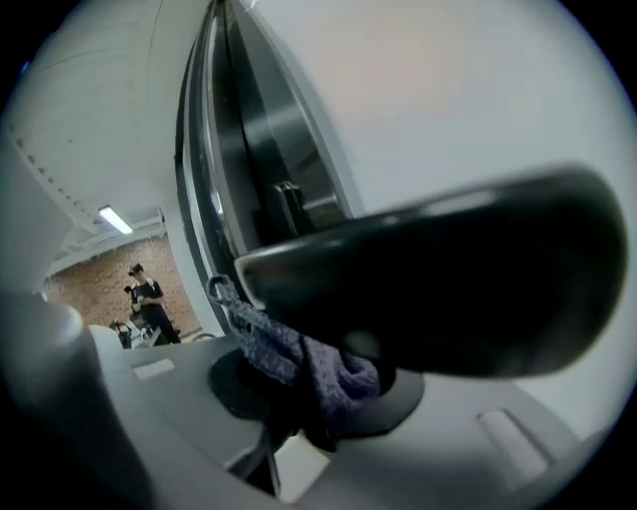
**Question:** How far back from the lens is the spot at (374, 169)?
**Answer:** The spot at (374, 169) sits about 3.0 inches away.

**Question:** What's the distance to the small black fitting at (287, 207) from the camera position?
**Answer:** Approximately 3.9 inches.

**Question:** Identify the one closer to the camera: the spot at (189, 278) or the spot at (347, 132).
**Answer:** That would be the spot at (347, 132).

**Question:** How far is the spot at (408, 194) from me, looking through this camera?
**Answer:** 2.7 inches, roughly.

